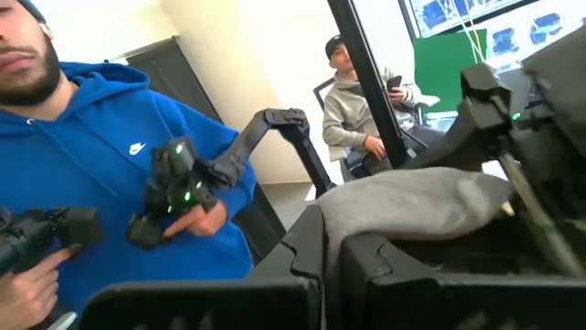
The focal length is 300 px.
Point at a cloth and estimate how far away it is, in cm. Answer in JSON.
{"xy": [424, 215], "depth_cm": 10.7}
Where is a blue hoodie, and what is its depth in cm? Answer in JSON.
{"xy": [71, 165], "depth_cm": 58.5}
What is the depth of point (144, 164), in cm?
63.9
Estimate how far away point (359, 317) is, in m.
0.07
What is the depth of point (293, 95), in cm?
287.6
